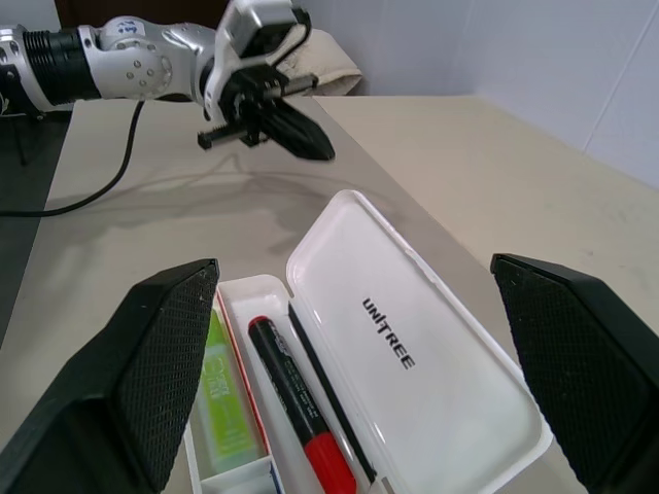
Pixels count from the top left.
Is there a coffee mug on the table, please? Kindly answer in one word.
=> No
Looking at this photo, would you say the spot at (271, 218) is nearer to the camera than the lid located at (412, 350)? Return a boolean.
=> False
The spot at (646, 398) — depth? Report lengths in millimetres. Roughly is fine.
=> Approx. 57 millimetres.
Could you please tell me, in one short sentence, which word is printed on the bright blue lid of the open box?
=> The lid is white rather than bright blue, and it reads "UNITREE".
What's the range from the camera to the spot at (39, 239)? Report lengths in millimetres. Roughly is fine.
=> Approx. 342 millimetres.
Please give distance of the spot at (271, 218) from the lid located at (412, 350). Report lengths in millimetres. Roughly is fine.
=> Approx. 240 millimetres.
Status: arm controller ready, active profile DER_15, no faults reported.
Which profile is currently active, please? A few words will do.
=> Profile DER_15
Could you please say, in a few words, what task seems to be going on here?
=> Packing or unpacking a stationery box
